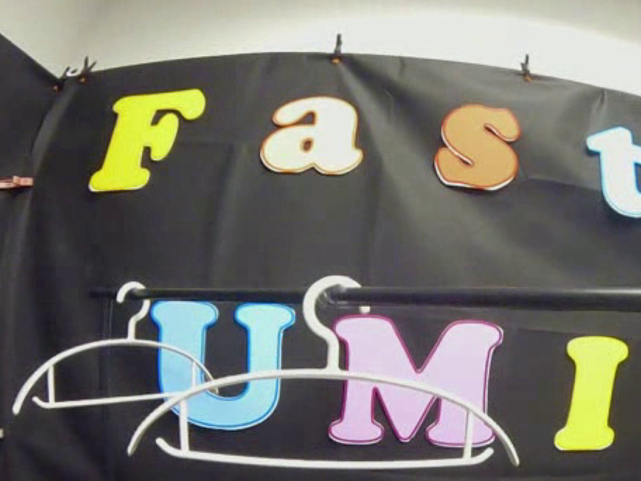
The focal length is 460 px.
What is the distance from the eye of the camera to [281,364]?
894mm

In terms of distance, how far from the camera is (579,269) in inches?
35.10

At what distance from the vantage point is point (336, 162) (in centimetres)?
101.5

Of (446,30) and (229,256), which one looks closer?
(229,256)

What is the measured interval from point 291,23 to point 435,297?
129.2cm

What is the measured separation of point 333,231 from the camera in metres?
0.97

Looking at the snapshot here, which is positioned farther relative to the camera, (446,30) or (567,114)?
(446,30)

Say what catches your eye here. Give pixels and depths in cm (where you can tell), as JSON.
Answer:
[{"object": "hangers", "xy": [100, 373]}, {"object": "rail", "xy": [585, 296], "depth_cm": 27.0}]

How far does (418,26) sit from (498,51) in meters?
0.30

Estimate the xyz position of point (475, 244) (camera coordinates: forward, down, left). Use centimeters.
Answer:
(93.3, 0.4, -33.5)

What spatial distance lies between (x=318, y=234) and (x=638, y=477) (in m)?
1.04

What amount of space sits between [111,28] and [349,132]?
938mm

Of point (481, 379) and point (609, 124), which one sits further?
point (609, 124)

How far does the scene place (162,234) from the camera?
38.65 inches

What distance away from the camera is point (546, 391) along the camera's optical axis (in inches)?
32.55

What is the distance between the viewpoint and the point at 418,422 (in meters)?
0.83

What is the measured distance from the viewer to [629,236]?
89.8 cm

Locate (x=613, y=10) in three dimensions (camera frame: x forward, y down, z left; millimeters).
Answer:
(1370, -1185, -1115)
